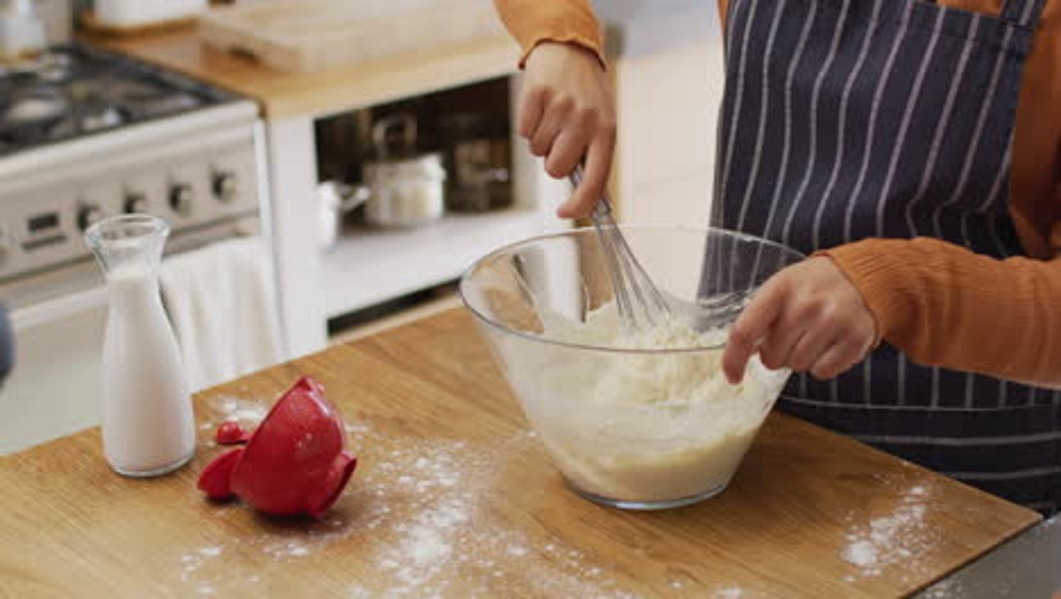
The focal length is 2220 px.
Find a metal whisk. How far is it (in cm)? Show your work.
Position in the image: (624, 268)
Opposite edges: (576, 166), (651, 325)
Span in pixels = √((651 - 576)² + (325 - 166)²) = 176 px
Physical span ≈ 14.7 cm
Depth = focal length × physical span / span in pixels = 2220 × 14.7 / 176 = 185.4 cm
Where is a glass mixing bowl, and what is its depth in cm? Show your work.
Position in the image: (624, 373)
Opposite edges: (488, 255), (747, 445)
Span in pixels = √((747 - 488)² + (445 - 255)²) = 321 px
Physical span ≈ 25.1 cm
Depth = focal length × physical span / span in pixels = 2220 × 25.1 / 321 = 173.6 cm
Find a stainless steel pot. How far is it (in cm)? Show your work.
Position in the image: (402, 178)
Opposite edges: (397, 114), (406, 225)
Span in pixels = √((406 - 397)² + (225 - 114)²) = 111 px
Physical span ≈ 15.0 cm
Depth = focal length × physical span / span in pixels = 2220 × 15.0 / 111 = 300.0 cm
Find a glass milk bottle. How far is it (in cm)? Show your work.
Position in the image: (141, 352)
Opposite edges: (125, 216), (153, 475)
Span in pixels = √((153 - 125)² + (475 - 216)²) = 261 px
Physical span ≈ 20.7 cm
Depth = focal length × physical span / span in pixels = 2220 × 20.7 / 261 = 176.1 cm
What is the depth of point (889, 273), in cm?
164.2
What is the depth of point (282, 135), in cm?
275.3
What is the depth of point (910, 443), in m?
1.90
